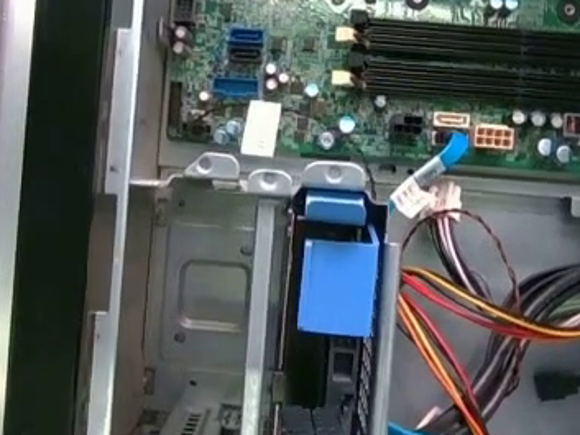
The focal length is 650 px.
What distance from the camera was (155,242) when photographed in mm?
341

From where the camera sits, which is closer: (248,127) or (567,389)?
(248,127)

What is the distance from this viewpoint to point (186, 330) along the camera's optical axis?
34.3 cm

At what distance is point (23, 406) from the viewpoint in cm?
17.0

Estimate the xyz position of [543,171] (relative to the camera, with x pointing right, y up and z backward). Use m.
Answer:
(0.128, 0.023, -0.330)

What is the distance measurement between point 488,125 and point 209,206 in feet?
0.476

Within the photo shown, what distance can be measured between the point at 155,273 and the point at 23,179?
0.178m

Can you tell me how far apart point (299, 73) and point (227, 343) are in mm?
145

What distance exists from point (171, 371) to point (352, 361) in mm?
176

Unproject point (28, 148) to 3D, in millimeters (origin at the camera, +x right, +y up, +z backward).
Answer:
(-69, 18, -167)

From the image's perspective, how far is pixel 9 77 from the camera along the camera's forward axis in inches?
13.42

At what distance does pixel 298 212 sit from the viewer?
18.8 centimetres

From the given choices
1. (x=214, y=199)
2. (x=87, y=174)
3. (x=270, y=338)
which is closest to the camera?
(x=87, y=174)

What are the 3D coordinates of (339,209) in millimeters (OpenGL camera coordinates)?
(13, 2, -178)

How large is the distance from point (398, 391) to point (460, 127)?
0.140 meters

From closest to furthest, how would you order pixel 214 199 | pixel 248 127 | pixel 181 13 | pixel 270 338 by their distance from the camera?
pixel 270 338, pixel 248 127, pixel 181 13, pixel 214 199

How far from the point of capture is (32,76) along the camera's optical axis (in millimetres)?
166

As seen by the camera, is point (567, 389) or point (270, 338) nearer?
point (270, 338)

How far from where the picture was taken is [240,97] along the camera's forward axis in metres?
0.322

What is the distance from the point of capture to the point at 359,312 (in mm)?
186

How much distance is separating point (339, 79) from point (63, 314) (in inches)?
7.18

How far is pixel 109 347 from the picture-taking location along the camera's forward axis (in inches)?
6.95

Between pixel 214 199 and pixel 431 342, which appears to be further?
pixel 214 199
